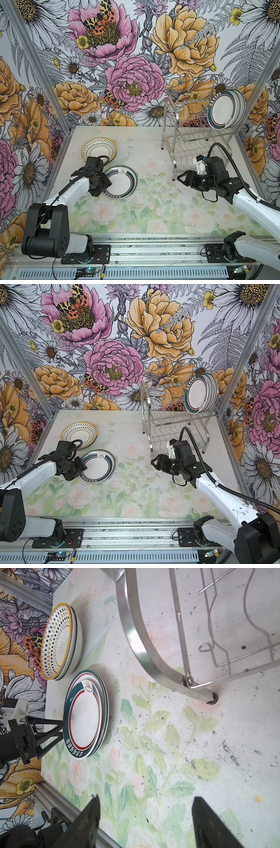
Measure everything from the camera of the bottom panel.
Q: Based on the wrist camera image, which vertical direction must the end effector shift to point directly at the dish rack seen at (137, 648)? Up.
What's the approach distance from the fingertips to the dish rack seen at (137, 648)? Approximately 2.5 inches.
